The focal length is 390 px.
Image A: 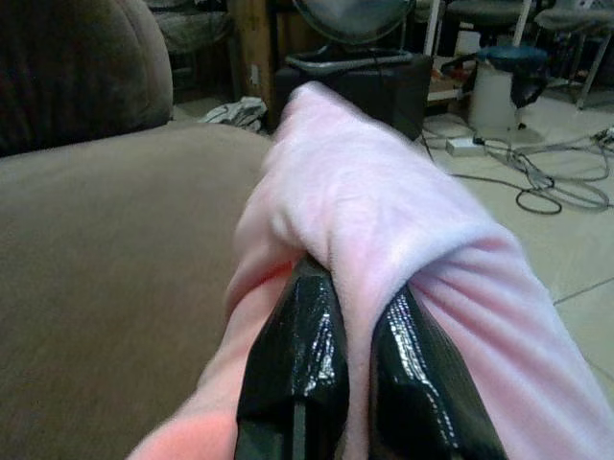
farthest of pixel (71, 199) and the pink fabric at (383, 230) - Pixel (71, 199).
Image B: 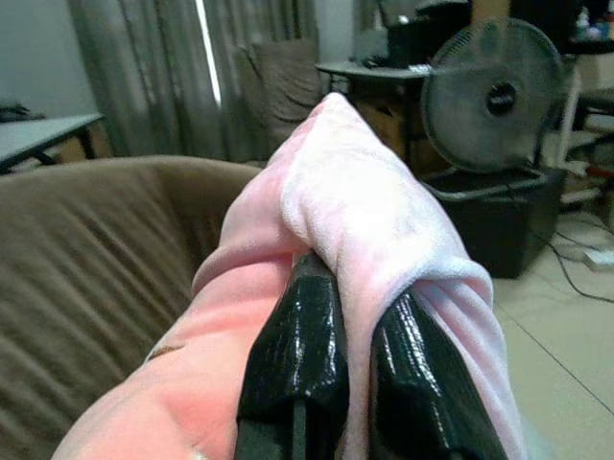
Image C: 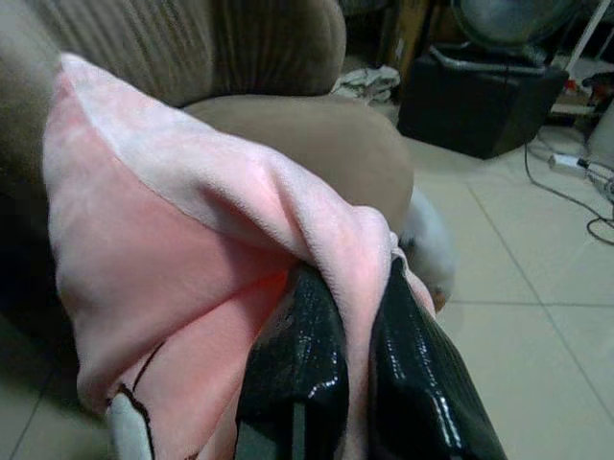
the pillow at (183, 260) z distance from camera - 12.1cm.
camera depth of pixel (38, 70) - 44.1cm.
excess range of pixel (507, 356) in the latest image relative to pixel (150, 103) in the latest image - 69.6cm.
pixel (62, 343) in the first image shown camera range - 22.0cm.
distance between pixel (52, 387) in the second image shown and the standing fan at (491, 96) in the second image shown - 129.8cm.
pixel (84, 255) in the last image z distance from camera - 14.2cm.
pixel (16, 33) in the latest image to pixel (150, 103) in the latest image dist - 39.1cm.
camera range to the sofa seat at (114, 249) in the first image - 28.9cm.
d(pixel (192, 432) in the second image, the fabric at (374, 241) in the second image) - 5.0cm.
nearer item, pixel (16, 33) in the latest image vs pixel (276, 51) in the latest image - Pixel (16, 33) in the latest image.
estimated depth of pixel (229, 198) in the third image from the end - 37.1cm.
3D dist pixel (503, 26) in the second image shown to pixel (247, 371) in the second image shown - 141.0cm.
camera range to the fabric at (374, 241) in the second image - 7.8cm.
